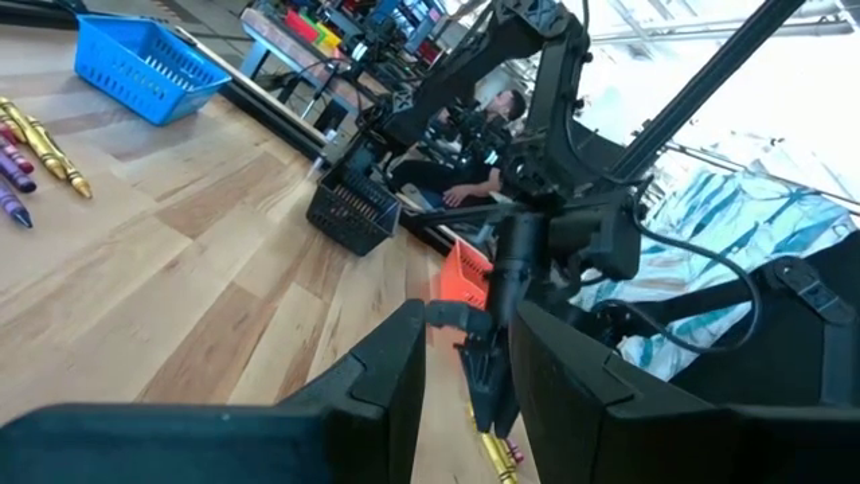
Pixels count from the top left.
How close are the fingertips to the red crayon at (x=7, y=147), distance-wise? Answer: About 37.9 cm
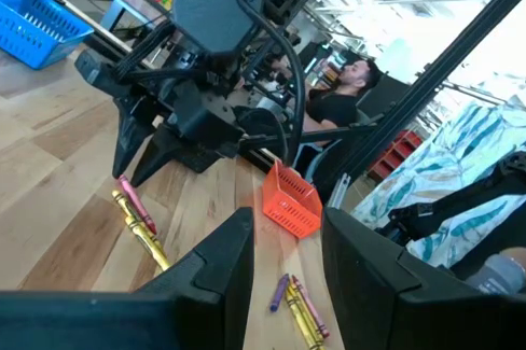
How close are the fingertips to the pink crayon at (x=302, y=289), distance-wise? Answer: About 40.2 cm
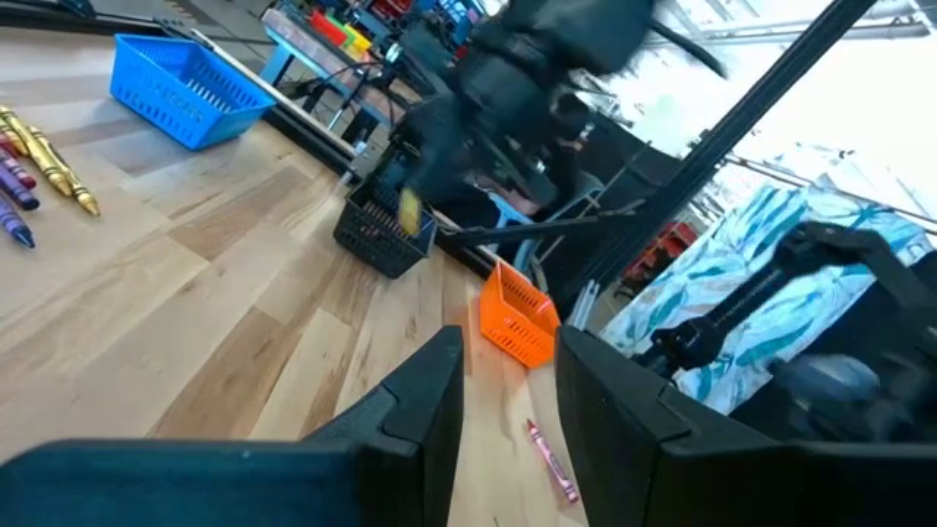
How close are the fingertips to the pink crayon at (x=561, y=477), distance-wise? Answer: About 41.2 cm
